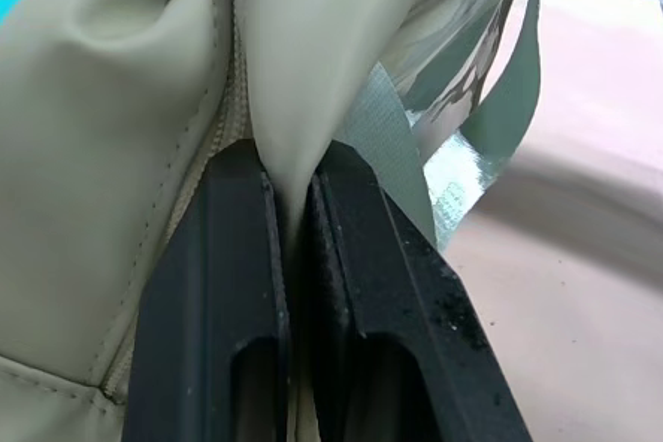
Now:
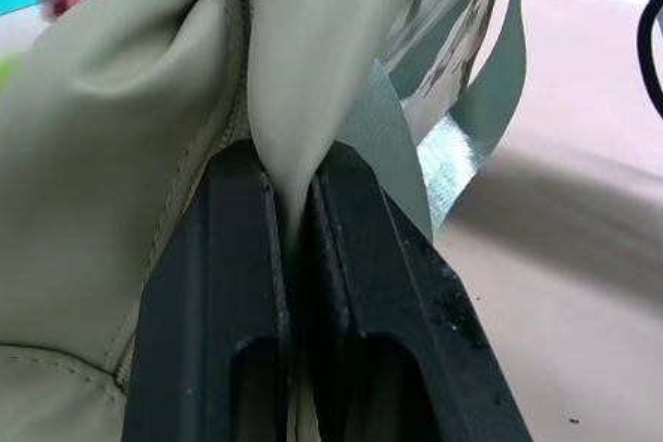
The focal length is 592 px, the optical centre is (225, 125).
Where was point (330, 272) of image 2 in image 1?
on the gripper
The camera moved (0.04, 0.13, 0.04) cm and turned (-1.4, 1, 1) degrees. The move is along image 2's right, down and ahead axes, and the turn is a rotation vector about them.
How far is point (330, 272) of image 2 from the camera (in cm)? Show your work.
Match in image 1: it moves with the camera, so can't triangulate
Estimated depth ~ 6.4 cm
